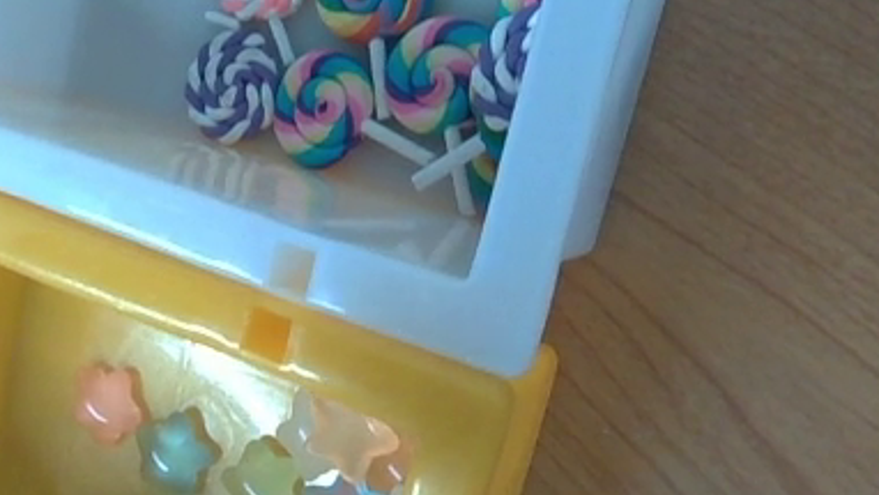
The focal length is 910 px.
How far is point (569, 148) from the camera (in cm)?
10.8
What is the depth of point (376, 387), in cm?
11.9
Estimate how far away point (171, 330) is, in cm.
13.5
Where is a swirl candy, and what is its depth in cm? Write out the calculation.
Location: (235, 67)
Edges: (223, 141), (241, 27)
Size in pixels = √((241 − 223)² + (141 − 27)²) = 115 px
True size ≈ 2.7 cm
Depth = focal length × true size / size in pixels = 910 × 2.7 / 115 = 21.4 cm
